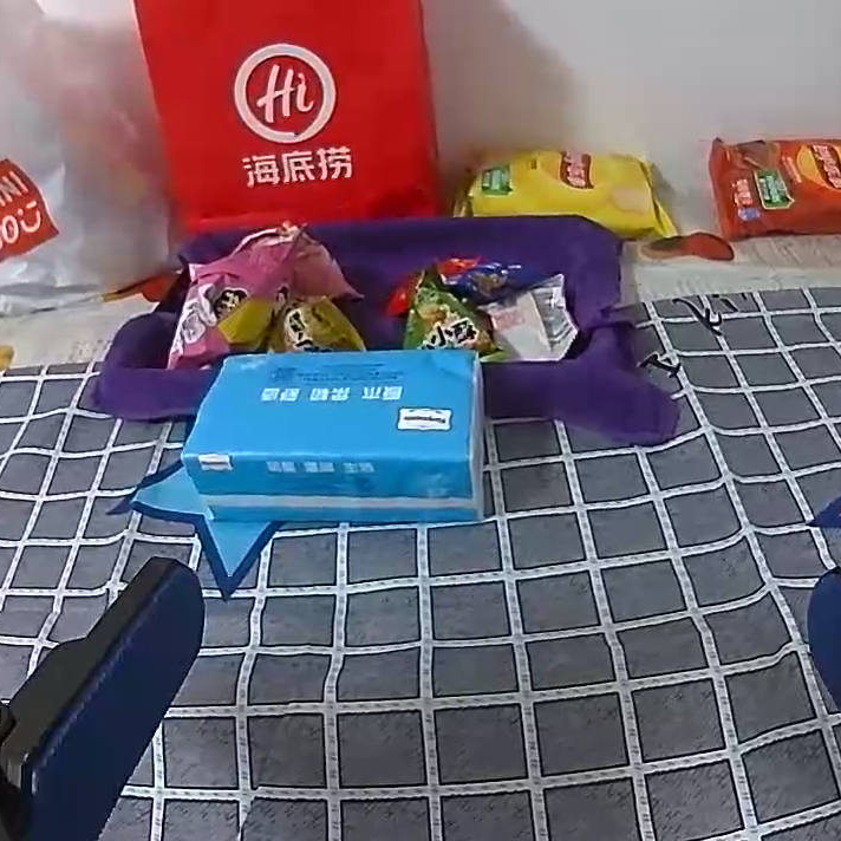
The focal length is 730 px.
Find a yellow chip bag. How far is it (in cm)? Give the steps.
Location: (571, 183)
Opposite edges: (470, 174), (668, 204)
Apparent size = √((668 − 470)² + (204 − 174)²) = 200 px
Real size ≈ 17.7 cm
Distance = focal length × real size ÷ apparent size = 730 × 17.7 ÷ 200 = 64.6 cm
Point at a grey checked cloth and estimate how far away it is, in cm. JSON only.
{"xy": [553, 738], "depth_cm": 27.6}
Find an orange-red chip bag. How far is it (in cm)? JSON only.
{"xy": [801, 183], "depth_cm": 62.6}
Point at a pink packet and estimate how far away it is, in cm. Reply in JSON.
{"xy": [240, 284], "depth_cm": 44.7}
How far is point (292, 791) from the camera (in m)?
0.257
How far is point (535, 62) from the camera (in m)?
0.633
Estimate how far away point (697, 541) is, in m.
0.360
